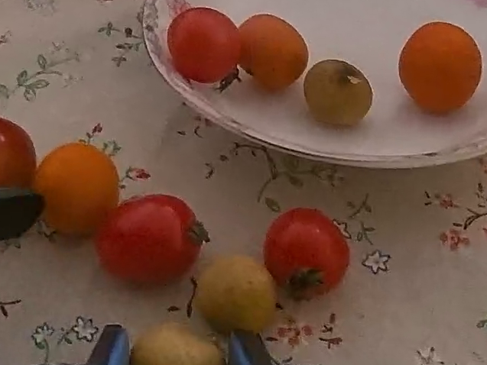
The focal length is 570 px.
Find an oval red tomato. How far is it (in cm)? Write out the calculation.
Pixel: (147, 243)
Edge pixels: (125, 280), (176, 197)
Size in pixels = √((176 − 125)² + (280 − 197)²) = 97 px
Real size ≈ 3.3 cm
Distance = focal length × real size ÷ size in pixels = 570 × 3.3 ÷ 97 = 19.4 cm
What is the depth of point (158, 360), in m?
0.16
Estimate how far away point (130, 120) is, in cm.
24.6
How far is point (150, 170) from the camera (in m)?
0.23
